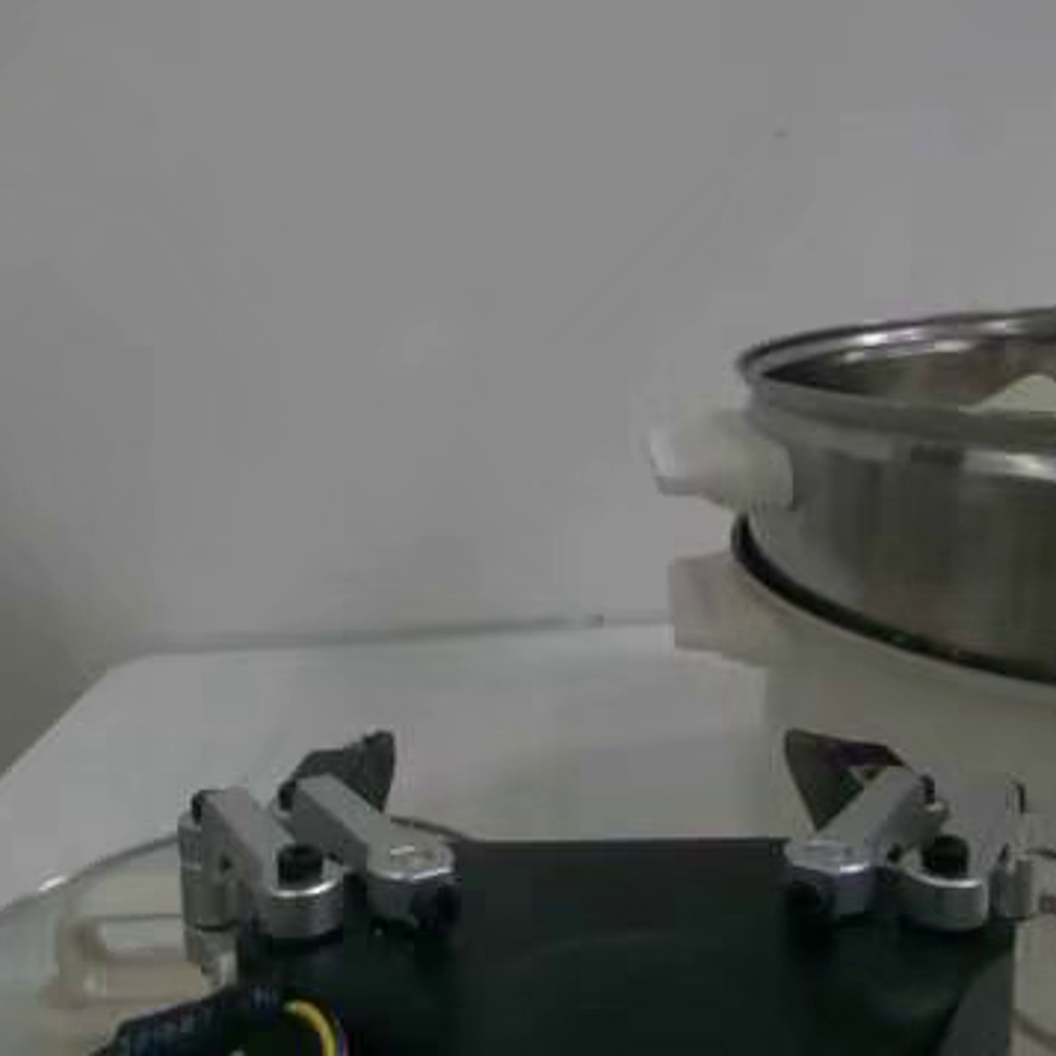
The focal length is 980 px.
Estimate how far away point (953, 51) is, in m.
0.60
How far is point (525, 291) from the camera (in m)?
0.65
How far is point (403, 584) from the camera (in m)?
0.71
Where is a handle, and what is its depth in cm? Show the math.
Pixel: (720, 465)
Opposite edges: (652, 462), (791, 462)
Apparent size = 791 - 652 = 139 px
Physical size ~ 4.9 cm
Depth = focal length * physical size / apparent size = 980 * 4.9 / 139 = 34.5 cm
